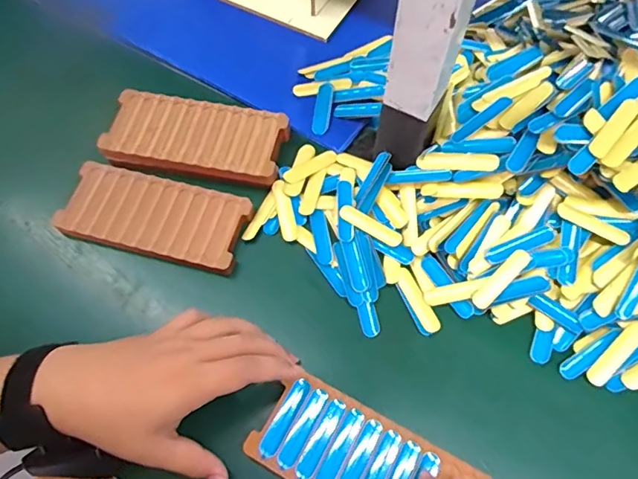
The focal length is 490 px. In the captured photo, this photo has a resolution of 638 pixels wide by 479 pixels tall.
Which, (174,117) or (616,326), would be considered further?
(174,117)

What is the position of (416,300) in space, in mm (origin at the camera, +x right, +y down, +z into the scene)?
(85, 54, 432)

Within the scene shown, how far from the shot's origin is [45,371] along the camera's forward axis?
0.33 meters

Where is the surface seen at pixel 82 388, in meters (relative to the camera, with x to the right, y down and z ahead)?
(-0.158, 0.099, 0.329)

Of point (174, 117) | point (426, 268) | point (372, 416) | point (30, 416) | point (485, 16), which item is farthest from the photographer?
point (485, 16)

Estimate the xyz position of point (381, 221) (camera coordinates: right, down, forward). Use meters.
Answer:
(0.058, -0.017, 0.461)

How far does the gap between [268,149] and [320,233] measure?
0.10m

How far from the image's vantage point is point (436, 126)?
45.1cm

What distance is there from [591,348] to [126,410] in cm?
36.2

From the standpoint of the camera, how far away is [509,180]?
0.44 meters

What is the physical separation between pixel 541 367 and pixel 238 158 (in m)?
0.33

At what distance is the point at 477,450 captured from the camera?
0.40 m

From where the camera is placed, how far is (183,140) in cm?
48.5

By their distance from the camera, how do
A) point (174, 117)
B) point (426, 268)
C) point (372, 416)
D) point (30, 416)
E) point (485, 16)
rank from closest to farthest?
point (30, 416)
point (372, 416)
point (426, 268)
point (174, 117)
point (485, 16)

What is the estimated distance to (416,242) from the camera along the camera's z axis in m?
0.44

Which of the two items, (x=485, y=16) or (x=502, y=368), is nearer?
(x=502, y=368)

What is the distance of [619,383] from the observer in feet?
1.31

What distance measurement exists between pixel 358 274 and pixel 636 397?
24.2 centimetres

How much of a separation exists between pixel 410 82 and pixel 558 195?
6.79 inches

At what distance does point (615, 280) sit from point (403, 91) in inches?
9.31

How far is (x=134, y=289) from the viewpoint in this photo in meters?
0.45

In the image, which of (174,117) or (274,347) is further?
(174,117)

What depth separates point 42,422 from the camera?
0.34 meters
